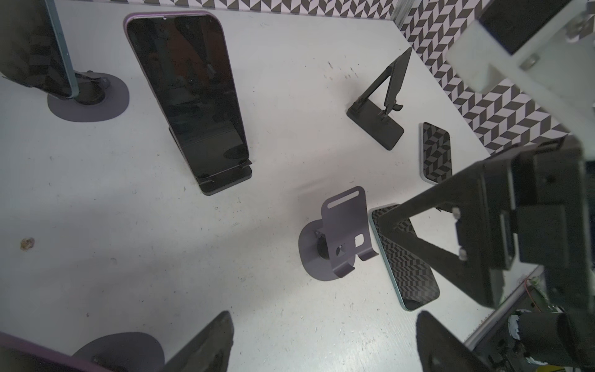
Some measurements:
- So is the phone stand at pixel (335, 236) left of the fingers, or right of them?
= right
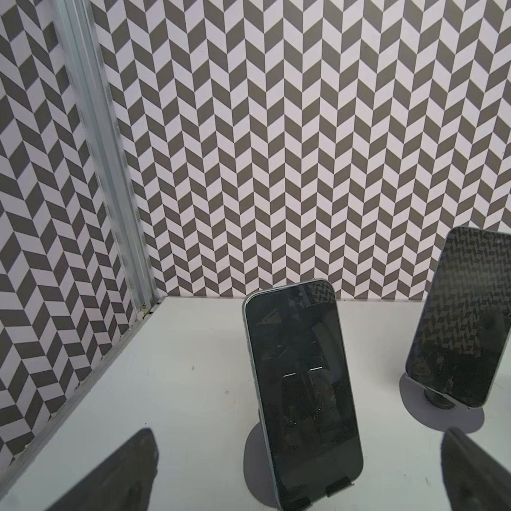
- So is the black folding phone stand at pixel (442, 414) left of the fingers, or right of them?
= right
